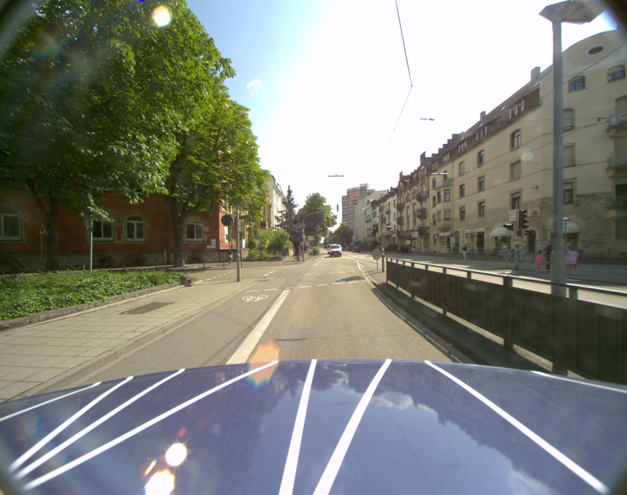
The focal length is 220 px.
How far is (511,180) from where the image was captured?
2509 centimetres

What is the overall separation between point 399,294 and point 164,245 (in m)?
20.6

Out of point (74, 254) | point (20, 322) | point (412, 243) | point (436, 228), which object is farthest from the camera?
point (412, 243)

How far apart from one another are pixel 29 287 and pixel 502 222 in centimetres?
3646

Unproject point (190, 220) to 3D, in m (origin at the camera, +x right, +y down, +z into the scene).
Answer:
(-11.67, -2.76, 20.73)

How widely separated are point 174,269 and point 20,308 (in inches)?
516

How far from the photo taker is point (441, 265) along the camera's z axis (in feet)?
57.2

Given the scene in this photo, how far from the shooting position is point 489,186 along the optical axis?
2811cm

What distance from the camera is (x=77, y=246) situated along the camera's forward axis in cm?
1628

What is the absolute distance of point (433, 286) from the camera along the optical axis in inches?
183

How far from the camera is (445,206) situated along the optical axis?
36221 millimetres

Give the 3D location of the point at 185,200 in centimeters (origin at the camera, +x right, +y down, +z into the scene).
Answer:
(-1049, -400, 1792)

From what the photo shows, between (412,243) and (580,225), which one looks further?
(412,243)

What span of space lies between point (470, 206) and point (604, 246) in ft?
45.6

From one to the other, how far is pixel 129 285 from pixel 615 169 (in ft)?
115

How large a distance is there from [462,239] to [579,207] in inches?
527

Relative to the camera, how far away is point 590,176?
20029mm

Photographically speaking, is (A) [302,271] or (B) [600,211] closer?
(A) [302,271]

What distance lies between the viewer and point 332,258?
3161 cm

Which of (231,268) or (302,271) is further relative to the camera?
(231,268)

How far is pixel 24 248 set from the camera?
47.5 ft

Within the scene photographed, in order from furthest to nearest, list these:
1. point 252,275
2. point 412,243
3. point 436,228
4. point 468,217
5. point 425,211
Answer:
point 412,243 → point 425,211 → point 436,228 → point 468,217 → point 252,275

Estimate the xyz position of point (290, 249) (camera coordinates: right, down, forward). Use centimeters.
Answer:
(-355, -14, 3263)
